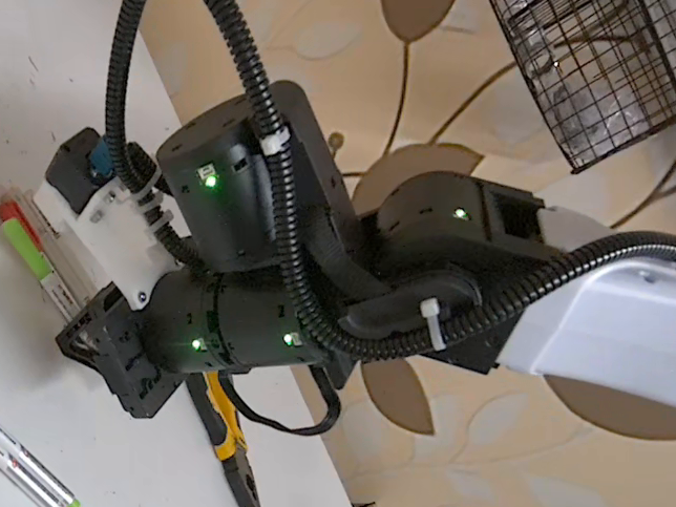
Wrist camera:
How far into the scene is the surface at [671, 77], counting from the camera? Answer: 677 mm
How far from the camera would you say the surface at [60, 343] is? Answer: 449 mm
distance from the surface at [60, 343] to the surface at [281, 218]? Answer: 214 mm
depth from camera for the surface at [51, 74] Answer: 611 mm
